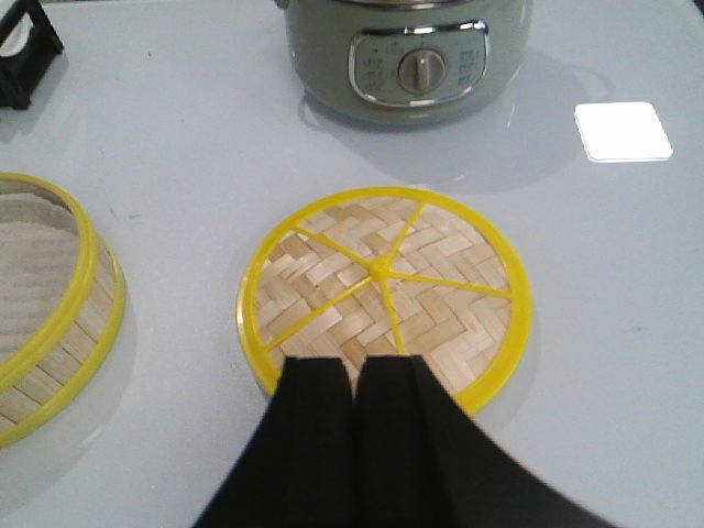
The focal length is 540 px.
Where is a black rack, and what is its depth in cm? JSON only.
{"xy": [23, 70], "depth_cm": 61.2}
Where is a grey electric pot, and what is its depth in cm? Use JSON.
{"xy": [385, 61], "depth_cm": 46.5}
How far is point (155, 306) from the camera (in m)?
0.442
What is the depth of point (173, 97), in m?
0.606
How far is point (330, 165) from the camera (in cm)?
52.9
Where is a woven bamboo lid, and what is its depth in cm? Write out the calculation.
Pixel: (377, 270)
Opposite edges: (242, 280), (529, 310)
Size in pixels = sqrt((529 - 242)^2 + (310 - 280)^2) = 289 px
Real size ≈ 21.9 cm
Distance = focal length * real size / size in pixels = 540 * 21.9 / 289 = 40.9 cm
